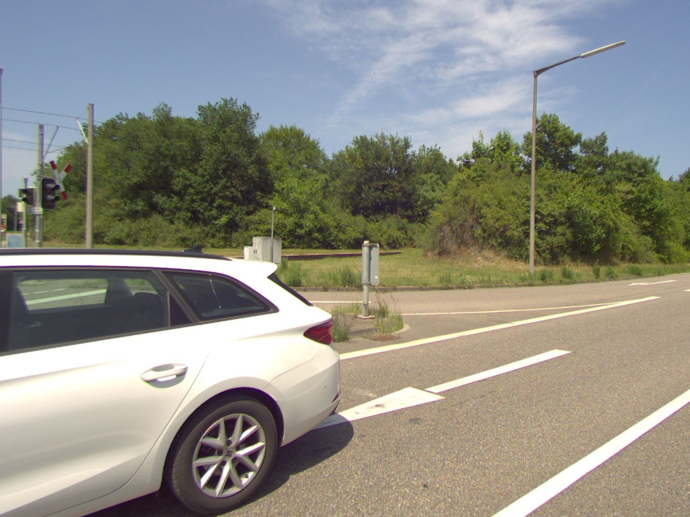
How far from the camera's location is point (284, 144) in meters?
58.7

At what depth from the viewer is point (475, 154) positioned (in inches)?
1356

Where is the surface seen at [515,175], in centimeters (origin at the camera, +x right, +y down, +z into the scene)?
(1131, -530, 3071)

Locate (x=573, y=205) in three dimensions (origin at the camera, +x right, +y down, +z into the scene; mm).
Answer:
(13308, -2977, 26803)

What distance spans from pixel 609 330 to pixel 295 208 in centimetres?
3716

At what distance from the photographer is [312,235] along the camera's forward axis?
4375 centimetres

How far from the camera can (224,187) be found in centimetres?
4452

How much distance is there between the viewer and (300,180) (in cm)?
4987

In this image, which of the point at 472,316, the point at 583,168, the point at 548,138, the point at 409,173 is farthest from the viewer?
the point at 409,173

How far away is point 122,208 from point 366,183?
2614 cm

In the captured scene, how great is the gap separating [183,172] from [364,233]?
1738cm

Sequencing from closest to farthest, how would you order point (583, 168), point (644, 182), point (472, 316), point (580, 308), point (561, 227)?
point (472, 316), point (580, 308), point (561, 227), point (583, 168), point (644, 182)

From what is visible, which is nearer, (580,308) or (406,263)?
(580,308)

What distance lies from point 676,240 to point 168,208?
4189 centimetres

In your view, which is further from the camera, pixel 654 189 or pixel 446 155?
pixel 446 155

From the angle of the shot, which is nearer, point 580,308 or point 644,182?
point 580,308

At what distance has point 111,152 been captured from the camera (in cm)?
4345

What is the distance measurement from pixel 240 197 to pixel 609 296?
34.1 m

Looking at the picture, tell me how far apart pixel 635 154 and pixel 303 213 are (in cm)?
2887

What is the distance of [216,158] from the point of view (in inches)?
1635

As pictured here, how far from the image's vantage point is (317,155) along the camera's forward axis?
5639cm

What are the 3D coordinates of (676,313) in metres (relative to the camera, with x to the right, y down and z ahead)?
(7.55, 1.20, 10.42)

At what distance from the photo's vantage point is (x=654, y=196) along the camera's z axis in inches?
1331
